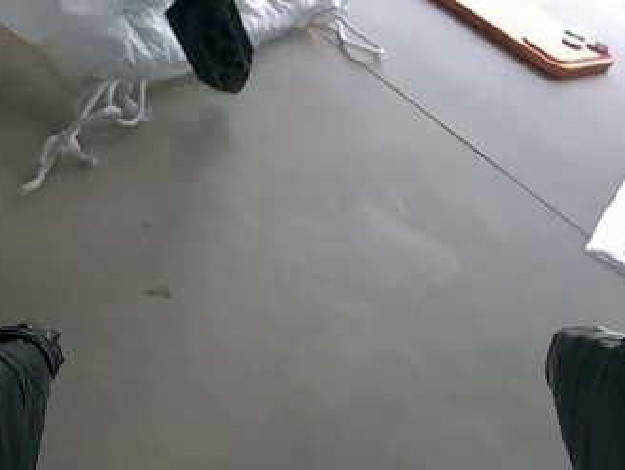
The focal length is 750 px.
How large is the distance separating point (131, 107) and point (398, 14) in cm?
23.7

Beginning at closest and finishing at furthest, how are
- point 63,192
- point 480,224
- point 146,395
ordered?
point 146,395 < point 63,192 < point 480,224

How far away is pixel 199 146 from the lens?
31.8 centimetres

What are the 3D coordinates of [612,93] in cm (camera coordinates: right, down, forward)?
(18.5, -8.7, 49.2)

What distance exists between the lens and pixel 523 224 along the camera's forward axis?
34.7cm

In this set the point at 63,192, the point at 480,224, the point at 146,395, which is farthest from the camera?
the point at 480,224

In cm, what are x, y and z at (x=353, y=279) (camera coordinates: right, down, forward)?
(1.5, 1.7, 28.1)

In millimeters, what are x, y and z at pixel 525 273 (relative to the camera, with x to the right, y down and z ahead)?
(86, 16, 316)

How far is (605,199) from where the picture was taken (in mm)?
382

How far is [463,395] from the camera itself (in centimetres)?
25.0

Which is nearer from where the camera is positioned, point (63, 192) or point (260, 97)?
point (63, 192)

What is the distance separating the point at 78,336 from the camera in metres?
0.219

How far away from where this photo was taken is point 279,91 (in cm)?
37.5

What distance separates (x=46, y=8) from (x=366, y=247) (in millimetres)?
190

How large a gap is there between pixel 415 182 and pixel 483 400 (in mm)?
125

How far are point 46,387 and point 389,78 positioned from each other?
13.71 inches

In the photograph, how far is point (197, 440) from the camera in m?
0.204

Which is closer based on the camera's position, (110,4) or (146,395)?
(146,395)

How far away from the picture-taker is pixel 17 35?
340 millimetres

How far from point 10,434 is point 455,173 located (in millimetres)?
305

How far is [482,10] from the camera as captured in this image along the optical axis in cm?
52.4

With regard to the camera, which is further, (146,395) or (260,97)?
(260,97)

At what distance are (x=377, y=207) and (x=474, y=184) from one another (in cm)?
6.3
